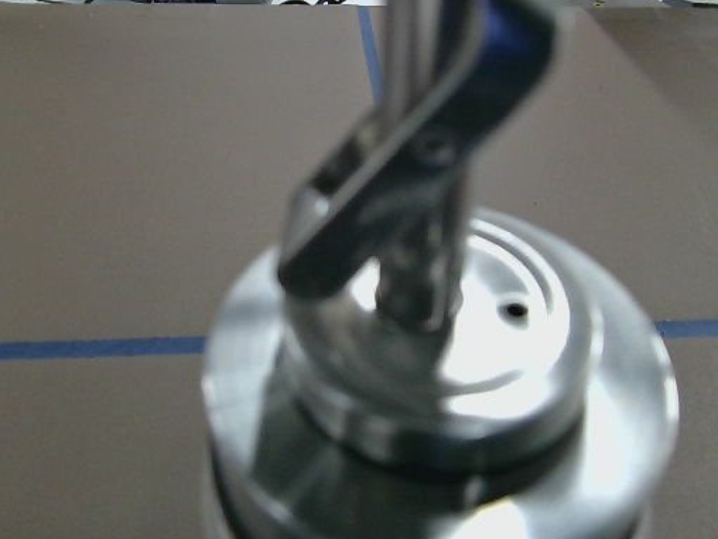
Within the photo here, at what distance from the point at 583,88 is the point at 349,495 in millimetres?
444

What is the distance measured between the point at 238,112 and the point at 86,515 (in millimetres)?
291

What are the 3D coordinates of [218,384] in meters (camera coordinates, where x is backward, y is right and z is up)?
(-0.159, -0.034, -0.028)

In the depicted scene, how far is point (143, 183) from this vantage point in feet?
1.268

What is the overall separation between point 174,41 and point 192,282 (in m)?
0.283

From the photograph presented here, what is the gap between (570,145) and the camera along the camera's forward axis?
44.4 cm

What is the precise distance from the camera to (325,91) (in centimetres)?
48.0

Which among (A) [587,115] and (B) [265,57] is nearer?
(A) [587,115]

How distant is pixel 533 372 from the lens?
14.2cm

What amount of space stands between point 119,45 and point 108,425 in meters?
0.359

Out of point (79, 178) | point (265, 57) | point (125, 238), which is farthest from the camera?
point (265, 57)

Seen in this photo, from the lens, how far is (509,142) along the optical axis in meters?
0.442

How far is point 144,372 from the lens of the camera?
0.947 ft

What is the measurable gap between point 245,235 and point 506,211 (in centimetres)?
15.3

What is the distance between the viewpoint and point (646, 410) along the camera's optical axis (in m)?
0.158

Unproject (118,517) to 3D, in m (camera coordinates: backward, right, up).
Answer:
(-0.242, -0.089, -0.091)

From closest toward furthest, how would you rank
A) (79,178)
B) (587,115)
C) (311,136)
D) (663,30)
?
1. (79,178)
2. (311,136)
3. (587,115)
4. (663,30)

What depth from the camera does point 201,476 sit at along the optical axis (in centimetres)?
25.3

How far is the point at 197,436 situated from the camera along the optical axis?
0.877 ft

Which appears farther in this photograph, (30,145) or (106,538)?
(30,145)

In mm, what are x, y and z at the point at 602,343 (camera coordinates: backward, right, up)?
(-165, 61, -18)

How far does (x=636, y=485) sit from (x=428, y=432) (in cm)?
5.0

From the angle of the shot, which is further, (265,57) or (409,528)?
(265,57)
